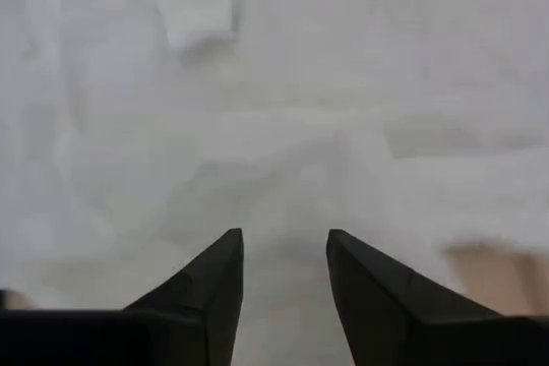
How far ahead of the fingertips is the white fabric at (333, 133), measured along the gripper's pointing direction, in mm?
107 mm
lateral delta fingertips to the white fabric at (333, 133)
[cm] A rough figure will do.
4 cm to the right
